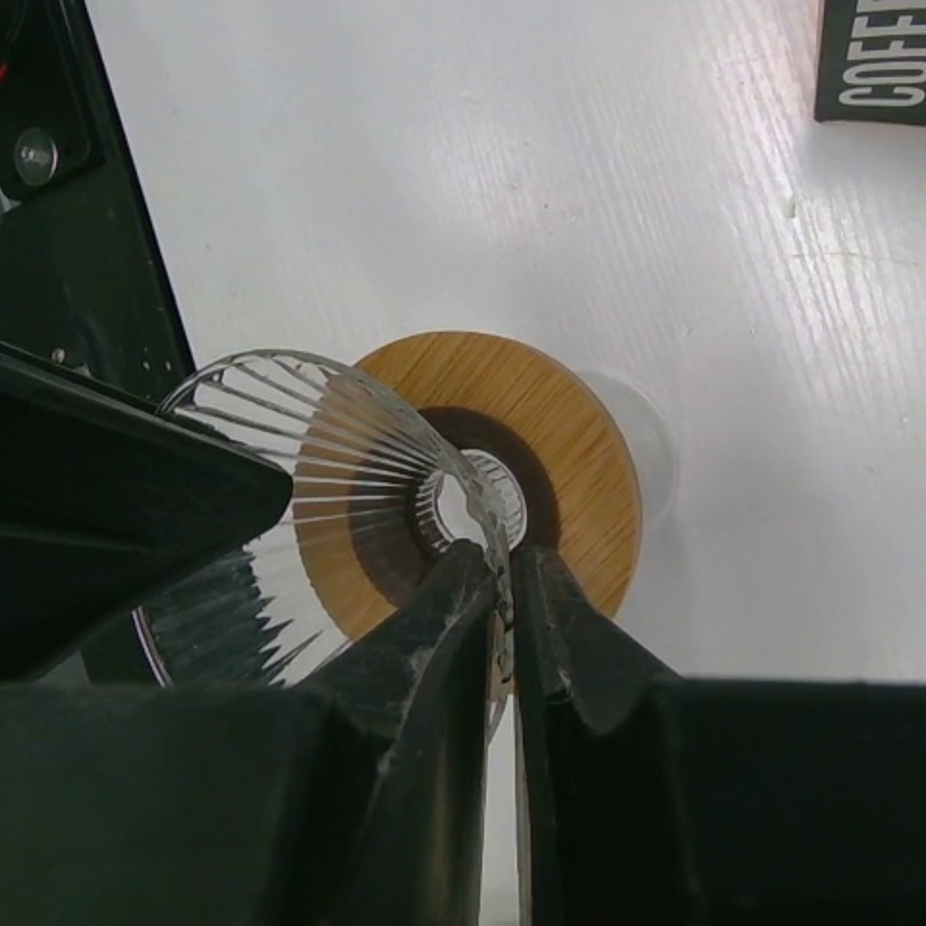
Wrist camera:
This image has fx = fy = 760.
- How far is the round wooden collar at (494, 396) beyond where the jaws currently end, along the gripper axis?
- 52 mm
